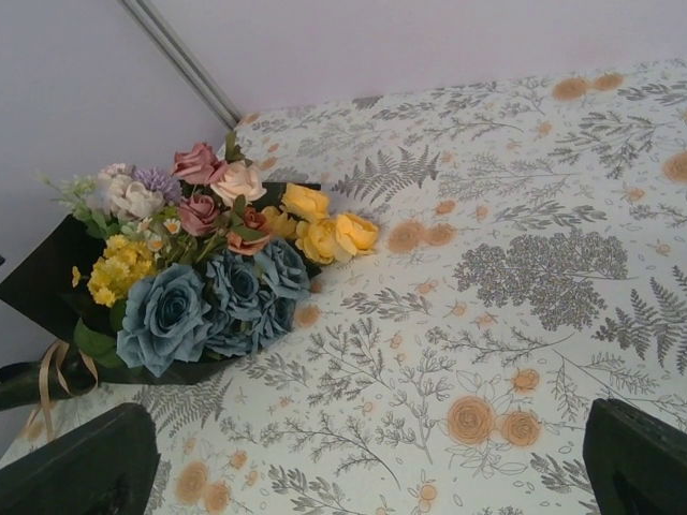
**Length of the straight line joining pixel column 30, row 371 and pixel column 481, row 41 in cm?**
approx. 71.6 cm

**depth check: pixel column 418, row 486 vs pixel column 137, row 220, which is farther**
pixel column 137, row 220

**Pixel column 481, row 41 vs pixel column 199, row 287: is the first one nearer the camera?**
nope

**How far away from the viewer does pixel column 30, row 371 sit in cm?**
approx. 61.0 cm

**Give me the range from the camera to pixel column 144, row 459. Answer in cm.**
approx. 9.5 cm

